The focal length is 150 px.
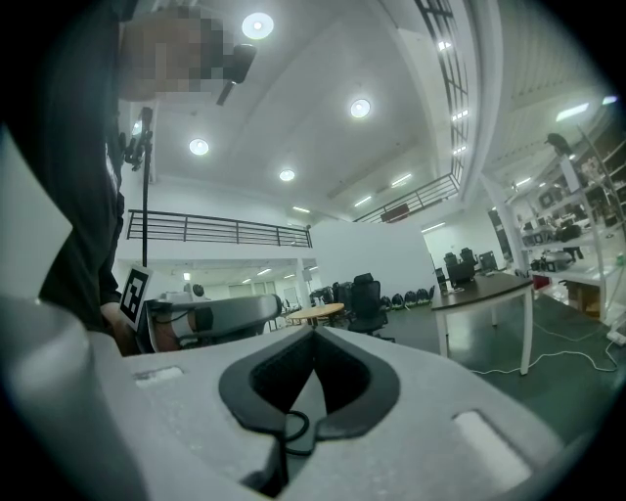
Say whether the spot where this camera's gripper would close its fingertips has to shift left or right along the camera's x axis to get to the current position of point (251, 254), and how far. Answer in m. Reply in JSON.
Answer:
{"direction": "left", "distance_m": 1.860}

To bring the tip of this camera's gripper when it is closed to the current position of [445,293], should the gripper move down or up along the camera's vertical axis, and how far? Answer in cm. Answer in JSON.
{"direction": "down", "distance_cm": 36.3}

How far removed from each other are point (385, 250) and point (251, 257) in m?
3.926

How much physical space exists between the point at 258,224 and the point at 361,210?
652.3cm

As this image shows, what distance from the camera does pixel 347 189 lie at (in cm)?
729.6

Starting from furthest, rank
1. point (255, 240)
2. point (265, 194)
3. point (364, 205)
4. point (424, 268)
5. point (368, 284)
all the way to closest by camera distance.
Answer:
point (364, 205) → point (265, 194) → point (255, 240) → point (424, 268) → point (368, 284)

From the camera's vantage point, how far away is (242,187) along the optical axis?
5.090m

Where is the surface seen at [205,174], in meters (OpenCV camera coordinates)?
(-3.789, -2.649, 4.105)

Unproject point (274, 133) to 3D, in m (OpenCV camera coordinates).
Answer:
(-1.229, -3.556, 3.698)

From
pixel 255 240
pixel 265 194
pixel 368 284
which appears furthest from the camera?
pixel 265 194

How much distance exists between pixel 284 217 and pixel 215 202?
2750 millimetres

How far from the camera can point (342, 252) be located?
4.948m

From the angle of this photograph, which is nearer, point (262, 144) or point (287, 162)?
point (262, 144)

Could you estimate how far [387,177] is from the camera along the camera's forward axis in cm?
678.2

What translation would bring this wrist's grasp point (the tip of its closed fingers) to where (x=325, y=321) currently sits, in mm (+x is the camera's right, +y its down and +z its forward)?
(319, 2094, 4117)

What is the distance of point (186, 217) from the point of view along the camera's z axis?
3214 mm

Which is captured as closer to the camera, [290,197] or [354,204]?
[290,197]

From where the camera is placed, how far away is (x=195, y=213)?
142.69 inches

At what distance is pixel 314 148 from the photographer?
4.559m

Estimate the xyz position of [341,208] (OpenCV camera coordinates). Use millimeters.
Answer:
(1641, -2557, 8730)

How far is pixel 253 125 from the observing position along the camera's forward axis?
10.716 ft

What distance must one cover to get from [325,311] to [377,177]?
23.584ft

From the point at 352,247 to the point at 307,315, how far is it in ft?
10.239

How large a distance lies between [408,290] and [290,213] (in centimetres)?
606.3

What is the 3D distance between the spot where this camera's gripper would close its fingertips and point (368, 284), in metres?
2.467

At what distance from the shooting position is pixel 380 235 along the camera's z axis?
4202 millimetres

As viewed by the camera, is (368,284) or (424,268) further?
(424,268)
